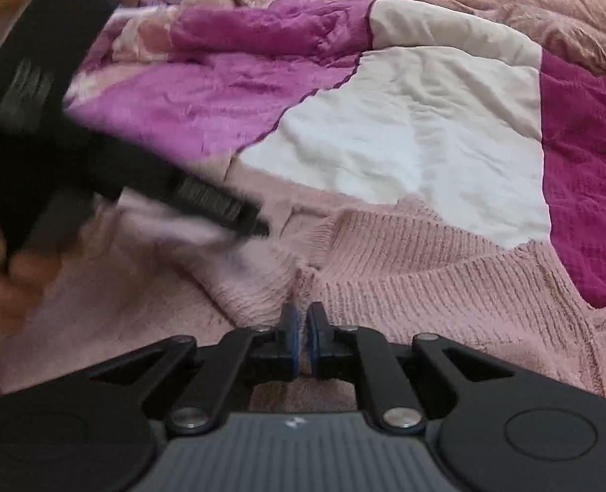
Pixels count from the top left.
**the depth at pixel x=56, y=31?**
100 mm.

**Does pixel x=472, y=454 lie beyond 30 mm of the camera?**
Yes.

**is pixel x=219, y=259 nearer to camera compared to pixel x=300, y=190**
Yes.

